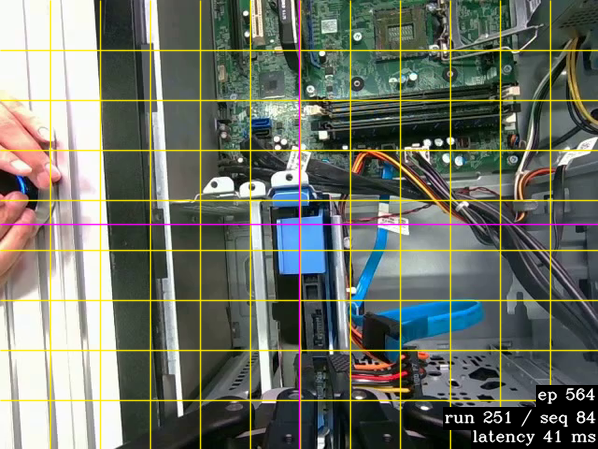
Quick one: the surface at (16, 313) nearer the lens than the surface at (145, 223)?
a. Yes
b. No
b
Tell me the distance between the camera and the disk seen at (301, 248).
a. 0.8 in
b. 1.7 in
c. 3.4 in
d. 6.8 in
d
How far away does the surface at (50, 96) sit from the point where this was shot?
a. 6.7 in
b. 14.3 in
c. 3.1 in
b
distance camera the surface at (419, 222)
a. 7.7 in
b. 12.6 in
b
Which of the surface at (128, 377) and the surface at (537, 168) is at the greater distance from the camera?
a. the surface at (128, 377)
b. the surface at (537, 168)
b
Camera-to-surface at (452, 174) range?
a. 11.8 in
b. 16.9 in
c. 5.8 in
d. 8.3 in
a
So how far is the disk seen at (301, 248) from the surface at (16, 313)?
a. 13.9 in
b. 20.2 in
a
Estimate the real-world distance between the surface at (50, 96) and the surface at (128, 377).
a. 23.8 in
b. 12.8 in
b
